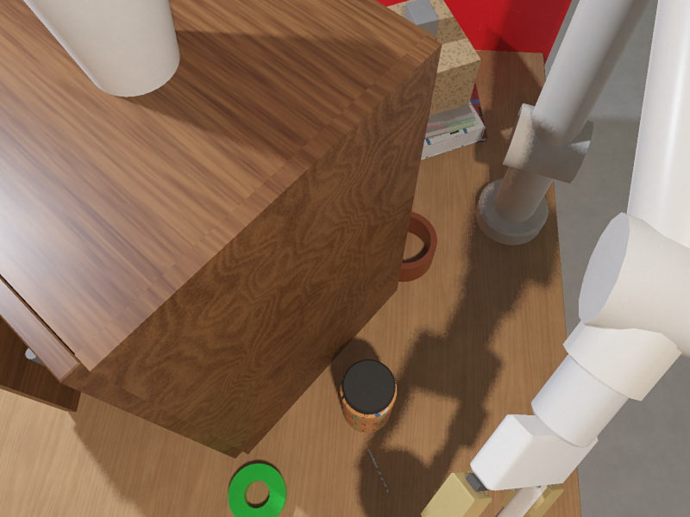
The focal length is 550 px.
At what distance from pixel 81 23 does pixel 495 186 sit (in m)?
0.65

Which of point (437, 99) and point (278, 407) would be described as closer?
point (278, 407)

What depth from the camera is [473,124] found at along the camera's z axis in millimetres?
873

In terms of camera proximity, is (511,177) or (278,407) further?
(511,177)

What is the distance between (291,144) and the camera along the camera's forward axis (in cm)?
35.1

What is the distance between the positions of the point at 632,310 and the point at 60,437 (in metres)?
0.71

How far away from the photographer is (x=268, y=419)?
0.68 metres

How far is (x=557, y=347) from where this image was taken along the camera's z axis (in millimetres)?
768

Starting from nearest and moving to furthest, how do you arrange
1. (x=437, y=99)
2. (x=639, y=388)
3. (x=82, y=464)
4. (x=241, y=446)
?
(x=639, y=388)
(x=241, y=446)
(x=82, y=464)
(x=437, y=99)

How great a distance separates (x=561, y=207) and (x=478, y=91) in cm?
86.1

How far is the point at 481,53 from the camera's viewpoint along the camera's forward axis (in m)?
1.00

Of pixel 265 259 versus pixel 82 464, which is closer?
pixel 265 259

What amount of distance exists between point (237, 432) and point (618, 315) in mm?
422

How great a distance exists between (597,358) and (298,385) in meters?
0.42

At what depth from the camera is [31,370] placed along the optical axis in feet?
2.09

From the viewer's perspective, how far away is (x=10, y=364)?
599 millimetres

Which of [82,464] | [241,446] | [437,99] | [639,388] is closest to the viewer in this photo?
[639,388]

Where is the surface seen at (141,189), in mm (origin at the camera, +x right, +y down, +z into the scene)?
(-125, -43, 339)

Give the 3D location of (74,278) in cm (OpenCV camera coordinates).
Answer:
(-15.5, 1.2, 31.5)

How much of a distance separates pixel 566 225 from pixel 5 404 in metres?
1.49

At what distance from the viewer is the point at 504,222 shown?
2.666 feet

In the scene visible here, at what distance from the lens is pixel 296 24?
1.295 ft

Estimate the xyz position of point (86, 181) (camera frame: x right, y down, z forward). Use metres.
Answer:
(-0.161, -0.048, 0.342)
